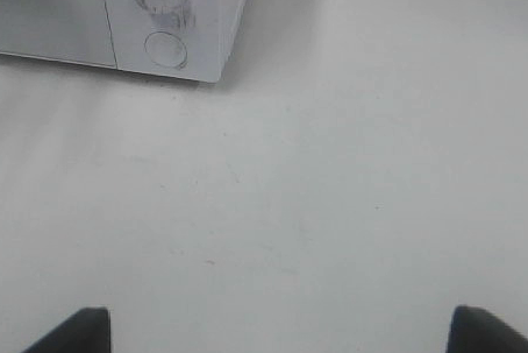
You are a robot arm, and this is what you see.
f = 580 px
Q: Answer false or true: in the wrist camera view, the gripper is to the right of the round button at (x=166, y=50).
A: True.
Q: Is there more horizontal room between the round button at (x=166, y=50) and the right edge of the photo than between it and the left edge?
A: Yes.
